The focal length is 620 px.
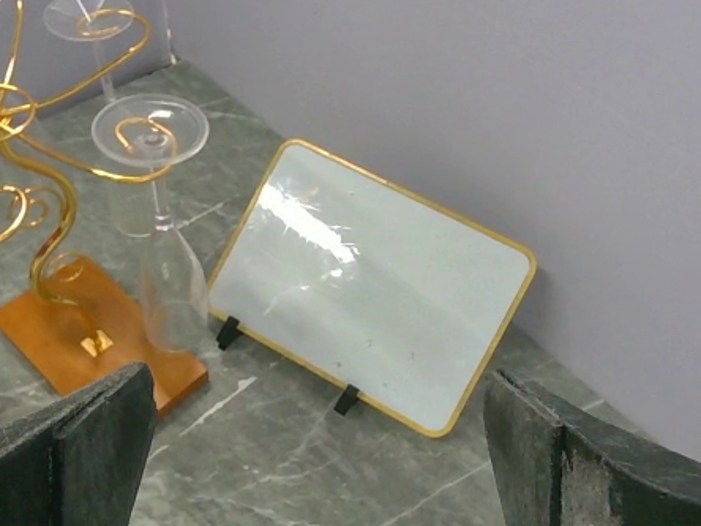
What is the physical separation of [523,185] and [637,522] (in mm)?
572

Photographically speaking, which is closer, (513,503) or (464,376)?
(513,503)

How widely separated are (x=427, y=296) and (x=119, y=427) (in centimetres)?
52.3

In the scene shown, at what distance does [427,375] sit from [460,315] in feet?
0.225

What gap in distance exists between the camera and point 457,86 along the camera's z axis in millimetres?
622

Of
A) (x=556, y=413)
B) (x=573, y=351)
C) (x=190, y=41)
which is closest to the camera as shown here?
(x=556, y=413)

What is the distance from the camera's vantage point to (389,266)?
2.101 feet

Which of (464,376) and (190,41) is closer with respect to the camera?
(464,376)

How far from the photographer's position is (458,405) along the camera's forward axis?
609mm

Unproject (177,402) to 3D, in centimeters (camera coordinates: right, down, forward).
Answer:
(-17.5, 14.1, 61.8)

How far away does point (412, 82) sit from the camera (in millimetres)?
662

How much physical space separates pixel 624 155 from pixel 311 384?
1.218 feet

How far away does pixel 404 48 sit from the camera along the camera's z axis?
2.120ft

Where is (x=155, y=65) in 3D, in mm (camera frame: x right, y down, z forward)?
(-307, -310, 991)

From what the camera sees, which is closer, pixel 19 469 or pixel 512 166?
pixel 19 469

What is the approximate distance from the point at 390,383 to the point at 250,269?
192mm

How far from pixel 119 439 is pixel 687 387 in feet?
2.002

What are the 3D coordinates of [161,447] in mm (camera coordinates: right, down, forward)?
(-185, 181, 595)

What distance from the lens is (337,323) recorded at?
0.642 metres

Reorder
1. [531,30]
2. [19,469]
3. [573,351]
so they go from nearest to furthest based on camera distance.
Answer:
[19,469], [531,30], [573,351]

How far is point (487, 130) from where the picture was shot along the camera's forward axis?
24.44 inches

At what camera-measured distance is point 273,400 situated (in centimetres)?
63.9

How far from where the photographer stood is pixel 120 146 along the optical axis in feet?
1.244
